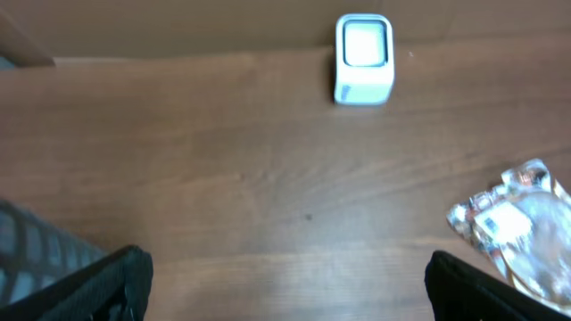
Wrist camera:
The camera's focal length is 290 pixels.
For the white label sticker at column 502, row 221, the width is 54 millimetres.
The white label sticker at column 502, row 221 sits 379 millimetres from the camera.
